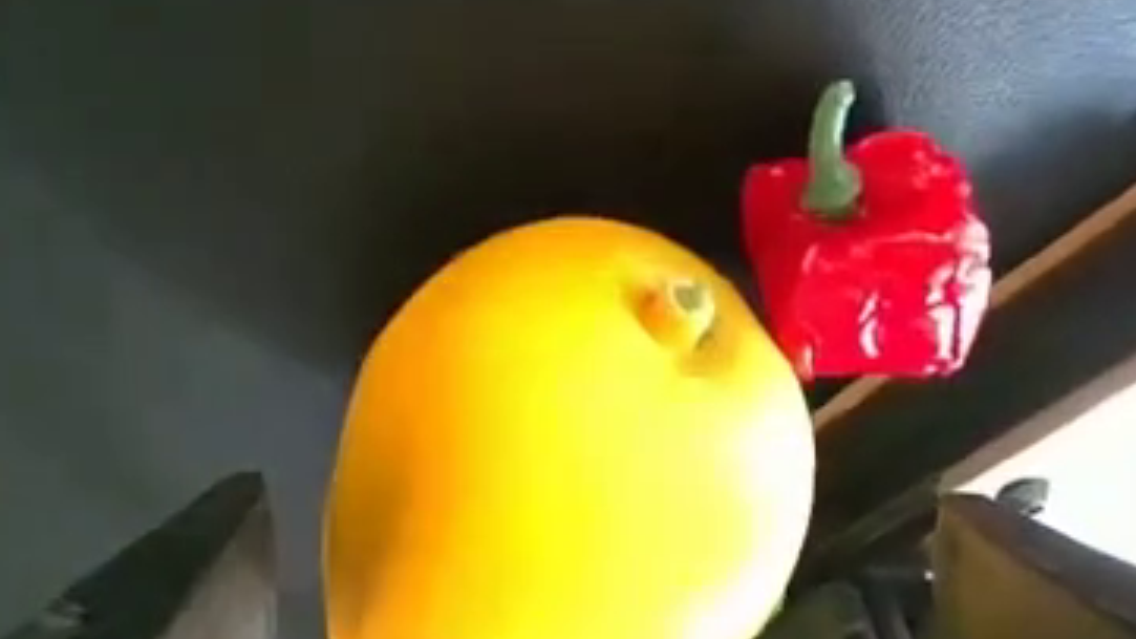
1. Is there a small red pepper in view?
yes
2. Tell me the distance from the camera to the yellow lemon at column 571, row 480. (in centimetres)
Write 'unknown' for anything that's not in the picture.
10.0 cm
